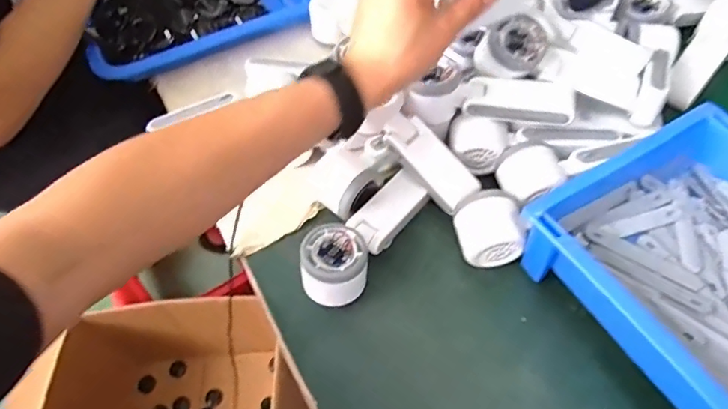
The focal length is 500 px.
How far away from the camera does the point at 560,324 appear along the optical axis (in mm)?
440

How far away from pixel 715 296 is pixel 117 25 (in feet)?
2.35

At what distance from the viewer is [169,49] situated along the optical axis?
63.3 cm

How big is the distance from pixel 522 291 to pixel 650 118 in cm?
22.5

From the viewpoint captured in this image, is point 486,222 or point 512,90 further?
point 512,90

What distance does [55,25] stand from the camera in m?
0.54

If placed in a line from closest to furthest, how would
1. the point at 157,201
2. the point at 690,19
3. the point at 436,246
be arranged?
1. the point at 157,201
2. the point at 436,246
3. the point at 690,19

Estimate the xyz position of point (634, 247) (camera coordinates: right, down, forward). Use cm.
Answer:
(23.0, 3.7, 42.8)

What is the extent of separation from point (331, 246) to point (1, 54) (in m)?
0.38

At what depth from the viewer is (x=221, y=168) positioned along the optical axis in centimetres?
33.1

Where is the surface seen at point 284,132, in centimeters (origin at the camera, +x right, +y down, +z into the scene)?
(-5.5, -5.0, 34.9)

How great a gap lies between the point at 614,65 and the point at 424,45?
28.9cm

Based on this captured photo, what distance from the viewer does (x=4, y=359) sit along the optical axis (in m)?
0.26

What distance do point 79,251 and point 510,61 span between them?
394mm

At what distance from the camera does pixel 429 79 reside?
19.22 inches

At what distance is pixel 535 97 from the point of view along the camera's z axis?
0.49m

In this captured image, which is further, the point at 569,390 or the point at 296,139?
the point at 569,390

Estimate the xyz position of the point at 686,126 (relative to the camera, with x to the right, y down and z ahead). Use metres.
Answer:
(0.282, -0.068, 0.441)

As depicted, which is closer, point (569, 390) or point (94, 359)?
point (569, 390)

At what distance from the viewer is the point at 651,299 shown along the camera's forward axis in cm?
40.0

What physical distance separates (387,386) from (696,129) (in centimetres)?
35.6

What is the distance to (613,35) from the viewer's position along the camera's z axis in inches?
22.09

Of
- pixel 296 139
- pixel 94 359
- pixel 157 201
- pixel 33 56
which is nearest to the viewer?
pixel 157 201
